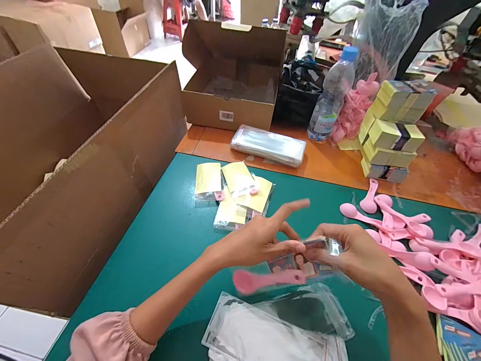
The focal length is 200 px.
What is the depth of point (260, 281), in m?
0.296
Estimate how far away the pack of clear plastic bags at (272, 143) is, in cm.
56.1
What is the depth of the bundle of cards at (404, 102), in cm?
50.1
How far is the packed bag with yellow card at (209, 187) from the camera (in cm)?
48.6
